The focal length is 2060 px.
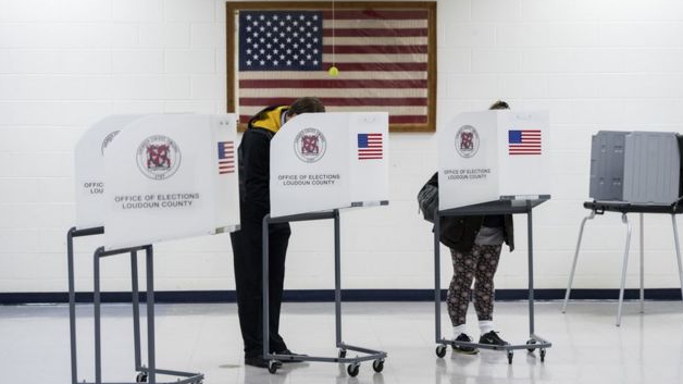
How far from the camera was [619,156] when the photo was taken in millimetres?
12984

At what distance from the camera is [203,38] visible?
14.0 meters

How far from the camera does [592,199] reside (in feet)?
46.5

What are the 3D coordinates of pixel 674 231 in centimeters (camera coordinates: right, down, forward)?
(209, 25, 1289)

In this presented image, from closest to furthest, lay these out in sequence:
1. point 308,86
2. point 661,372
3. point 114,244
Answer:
1. point 114,244
2. point 661,372
3. point 308,86

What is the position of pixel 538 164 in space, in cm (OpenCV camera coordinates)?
(94, -13, 976)

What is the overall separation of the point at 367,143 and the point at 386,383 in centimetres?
109

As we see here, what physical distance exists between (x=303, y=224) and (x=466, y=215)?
405 centimetres

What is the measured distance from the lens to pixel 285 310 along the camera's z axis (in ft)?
44.6

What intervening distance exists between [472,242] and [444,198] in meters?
0.44

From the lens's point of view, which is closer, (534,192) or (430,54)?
(534,192)

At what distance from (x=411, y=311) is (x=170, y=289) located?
1795 millimetres

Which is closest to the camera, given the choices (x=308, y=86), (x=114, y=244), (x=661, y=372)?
(x=114, y=244)

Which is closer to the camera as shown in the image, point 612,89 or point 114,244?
point 114,244

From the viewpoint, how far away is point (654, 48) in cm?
1420

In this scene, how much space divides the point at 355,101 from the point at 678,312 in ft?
8.51

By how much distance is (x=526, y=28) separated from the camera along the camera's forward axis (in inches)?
556

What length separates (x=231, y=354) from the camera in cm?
1062

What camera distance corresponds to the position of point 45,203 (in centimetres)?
1404

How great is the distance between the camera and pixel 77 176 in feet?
27.0

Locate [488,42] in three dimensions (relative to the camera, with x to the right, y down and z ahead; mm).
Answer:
(1011, -1022, 14118)

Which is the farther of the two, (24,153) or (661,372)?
(24,153)

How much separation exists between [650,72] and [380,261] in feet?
7.49
